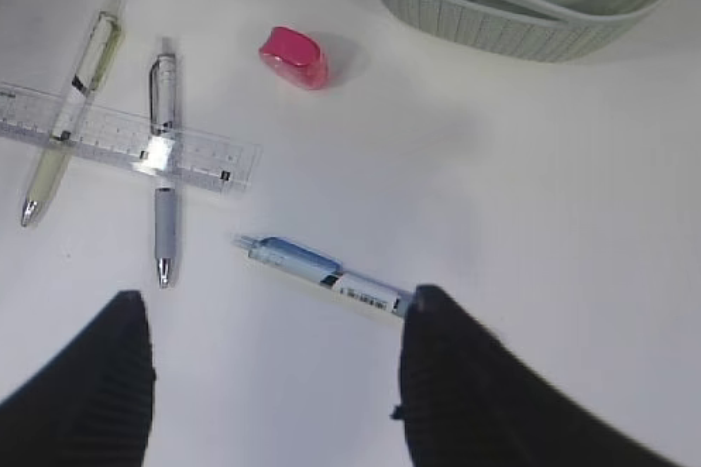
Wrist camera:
Input: right shift needed to reach the pink sharpener? Return a boolean.
Output: true
Input: Would the gripper still be short of the blue-grey pen at (272, 251) after advancing 32 centimeters in the direction it points? Return a boolean.
Output: false
Input: how far in front of the tool tip is the pink sharpener, along the approach
Give it in cm.
Output: 26.7 centimeters
Input: Could you tell me how far to the left or right the blue-grey pen at (272, 251) is from the fingers? Give it in cm.
Output: right by 0.5 centimeters
